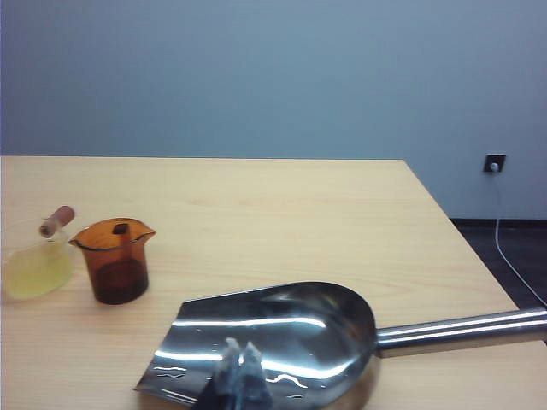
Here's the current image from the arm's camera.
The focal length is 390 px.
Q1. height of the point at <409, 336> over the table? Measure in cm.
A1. 5.9 centimeters.

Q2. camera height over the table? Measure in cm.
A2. 24.0 centimeters.

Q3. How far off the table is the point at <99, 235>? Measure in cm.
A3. 5.4 centimeters.

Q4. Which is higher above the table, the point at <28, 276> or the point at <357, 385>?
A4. The point at <357, 385>.

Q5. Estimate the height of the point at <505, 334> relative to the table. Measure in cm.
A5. 6.7 centimeters.

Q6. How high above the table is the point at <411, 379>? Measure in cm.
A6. 0.0 centimeters.

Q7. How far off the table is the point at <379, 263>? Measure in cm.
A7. 0.0 centimeters.

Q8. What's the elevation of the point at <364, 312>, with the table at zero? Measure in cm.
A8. 5.8 centimeters.

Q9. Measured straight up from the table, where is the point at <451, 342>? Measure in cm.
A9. 6.0 centimeters.

